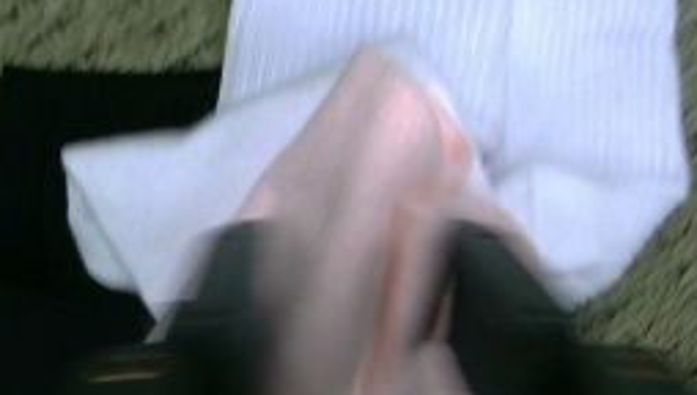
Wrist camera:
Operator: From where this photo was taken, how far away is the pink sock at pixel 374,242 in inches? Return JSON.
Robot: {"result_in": 3.8}
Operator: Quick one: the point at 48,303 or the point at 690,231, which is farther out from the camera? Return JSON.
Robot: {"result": "point at 690,231"}
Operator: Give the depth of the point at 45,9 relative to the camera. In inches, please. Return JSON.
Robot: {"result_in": 5.8}
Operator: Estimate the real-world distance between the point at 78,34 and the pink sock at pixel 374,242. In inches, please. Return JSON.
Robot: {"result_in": 4.1}
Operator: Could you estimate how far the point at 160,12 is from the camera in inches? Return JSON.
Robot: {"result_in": 6.0}
